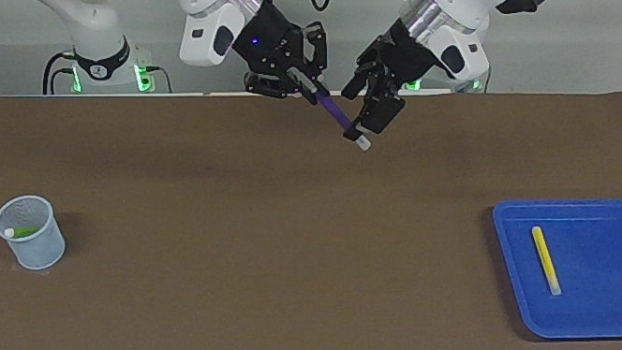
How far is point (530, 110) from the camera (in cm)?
122.5
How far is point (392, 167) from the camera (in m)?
1.135
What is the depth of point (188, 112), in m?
1.211
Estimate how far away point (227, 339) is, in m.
0.922
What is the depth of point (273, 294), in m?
0.970
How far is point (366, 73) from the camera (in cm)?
81.8
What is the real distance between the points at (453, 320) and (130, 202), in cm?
61.3
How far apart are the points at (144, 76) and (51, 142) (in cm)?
33.7
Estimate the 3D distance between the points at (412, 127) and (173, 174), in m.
0.500
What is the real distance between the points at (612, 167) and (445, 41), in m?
0.663
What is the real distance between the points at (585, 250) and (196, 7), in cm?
79.7
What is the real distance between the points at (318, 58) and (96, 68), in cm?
70.9
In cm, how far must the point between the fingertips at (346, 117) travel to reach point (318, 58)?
11.5
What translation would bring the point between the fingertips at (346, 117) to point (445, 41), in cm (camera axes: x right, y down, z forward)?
10.0, -6.5, -16.0
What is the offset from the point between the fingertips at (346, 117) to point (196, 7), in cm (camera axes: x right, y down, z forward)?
-18.9, -9.4, -19.6
